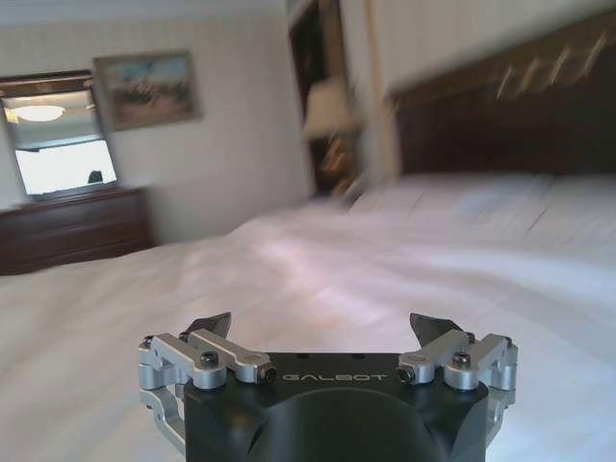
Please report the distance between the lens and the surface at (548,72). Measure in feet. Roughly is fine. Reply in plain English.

Around 4 ft.

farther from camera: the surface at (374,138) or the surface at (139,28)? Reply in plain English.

Farther: the surface at (139,28)

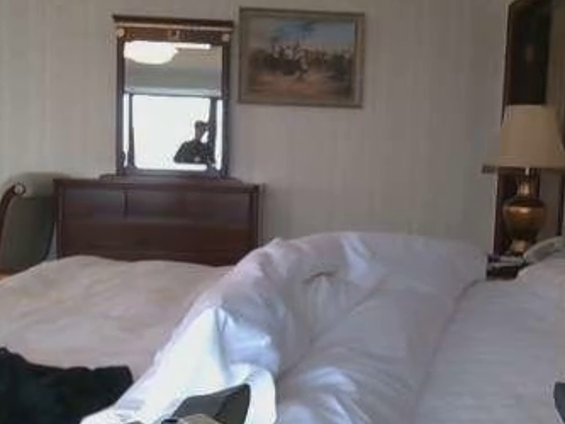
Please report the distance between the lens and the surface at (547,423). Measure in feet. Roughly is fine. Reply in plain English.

Around 3 ft.

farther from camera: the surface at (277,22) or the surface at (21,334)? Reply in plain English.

Farther: the surface at (277,22)

